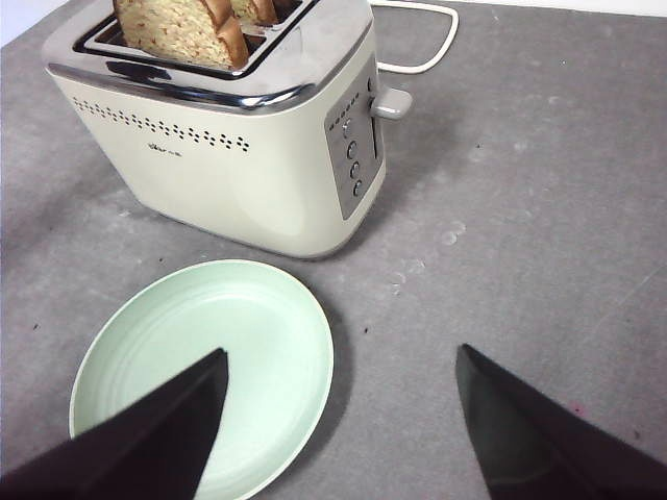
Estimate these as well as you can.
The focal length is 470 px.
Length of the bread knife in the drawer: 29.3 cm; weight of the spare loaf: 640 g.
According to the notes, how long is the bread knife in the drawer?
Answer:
29.3 cm
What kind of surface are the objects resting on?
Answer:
They are resting on a flat, dark grey surface with some specks and marks on it.
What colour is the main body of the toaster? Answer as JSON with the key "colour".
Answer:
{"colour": "cream"}
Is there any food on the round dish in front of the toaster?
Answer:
No, the dish is empty.
Please find the distance between the plate near (x=255, y=359) and the gripper's fingertips.
Answer:
approx. 26.9 centimetres
